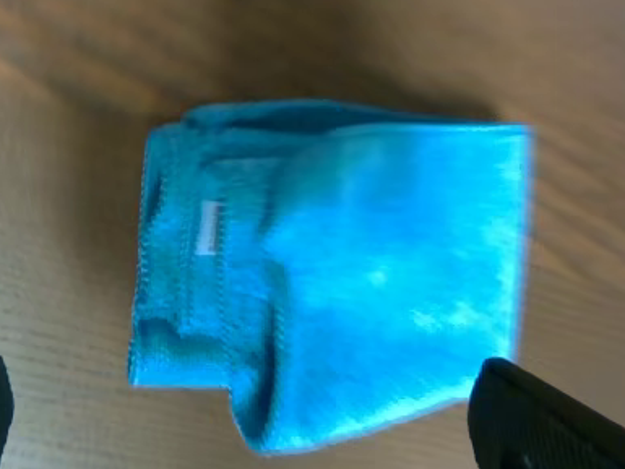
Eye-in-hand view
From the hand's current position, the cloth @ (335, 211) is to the right.
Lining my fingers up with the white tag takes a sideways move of 0.9 cm to the left.
